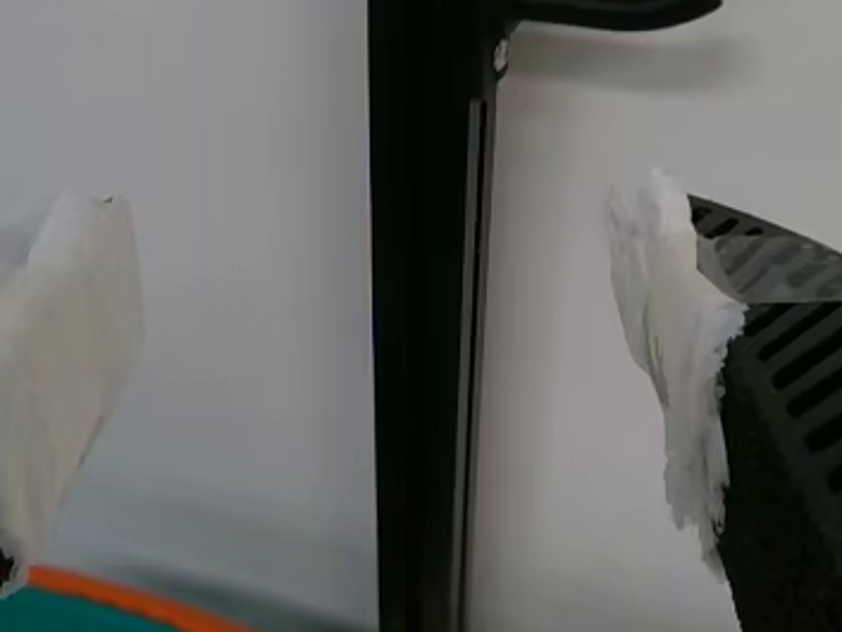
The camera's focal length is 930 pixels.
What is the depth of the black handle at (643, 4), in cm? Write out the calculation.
Physical size ≈ 7.5 cm
Endpoints: (509, 11), (721, 0)
Apparent size = √((721 - 509)² + (11 - 0)²) = 212 px
Depth = focal length × physical size / apparent size = 930 × 7.5 / 212 = 32.9 cm
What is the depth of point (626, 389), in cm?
43.9
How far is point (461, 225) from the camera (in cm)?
37.6
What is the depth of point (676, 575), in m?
0.474
